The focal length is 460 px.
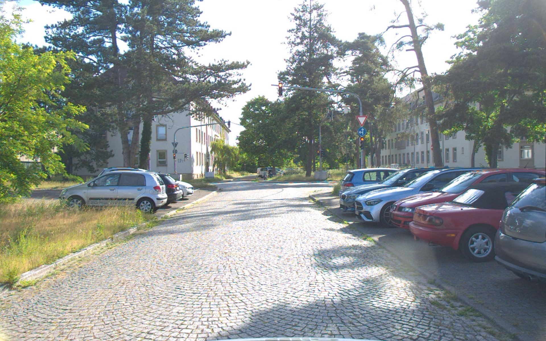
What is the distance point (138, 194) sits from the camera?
16544mm

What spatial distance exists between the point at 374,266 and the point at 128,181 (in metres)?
11.5

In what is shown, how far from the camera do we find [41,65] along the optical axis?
1405 cm

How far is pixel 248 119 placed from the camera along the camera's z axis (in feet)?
248

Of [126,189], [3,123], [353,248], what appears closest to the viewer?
[353,248]

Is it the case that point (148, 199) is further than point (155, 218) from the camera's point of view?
Yes

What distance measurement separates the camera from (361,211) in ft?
41.2

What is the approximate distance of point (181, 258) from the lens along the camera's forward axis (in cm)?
803

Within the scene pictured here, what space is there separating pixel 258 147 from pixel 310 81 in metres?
19.4

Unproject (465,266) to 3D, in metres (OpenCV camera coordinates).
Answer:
(3.02, 1.51, 7.36)

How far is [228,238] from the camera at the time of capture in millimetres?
10164

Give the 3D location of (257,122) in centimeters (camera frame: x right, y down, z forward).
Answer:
(-340, -722, 7697)

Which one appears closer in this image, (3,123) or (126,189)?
(126,189)

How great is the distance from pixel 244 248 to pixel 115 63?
2681 centimetres

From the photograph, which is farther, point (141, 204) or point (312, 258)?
point (141, 204)

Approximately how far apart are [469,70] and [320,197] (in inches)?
353

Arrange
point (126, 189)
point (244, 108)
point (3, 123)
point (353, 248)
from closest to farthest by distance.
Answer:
point (353, 248) → point (126, 189) → point (3, 123) → point (244, 108)

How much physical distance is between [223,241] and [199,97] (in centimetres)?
2740

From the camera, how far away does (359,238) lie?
1060 cm

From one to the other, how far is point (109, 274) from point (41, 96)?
9.48m

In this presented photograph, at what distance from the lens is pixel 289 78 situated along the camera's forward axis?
61.8 metres

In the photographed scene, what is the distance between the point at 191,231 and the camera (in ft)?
38.9

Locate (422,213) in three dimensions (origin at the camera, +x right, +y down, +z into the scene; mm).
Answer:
(2635, 793, 8360)
